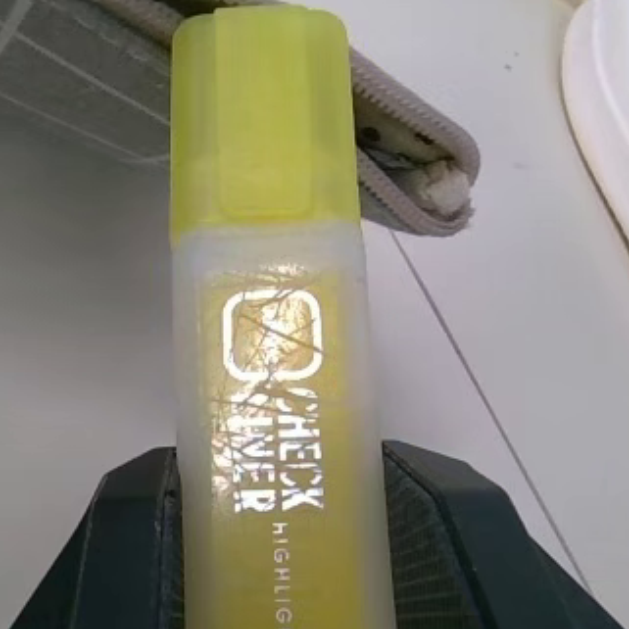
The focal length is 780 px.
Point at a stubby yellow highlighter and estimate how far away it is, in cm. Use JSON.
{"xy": [271, 428], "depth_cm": 8.6}
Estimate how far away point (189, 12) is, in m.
0.108
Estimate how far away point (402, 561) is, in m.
0.081
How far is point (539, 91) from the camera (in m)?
0.357
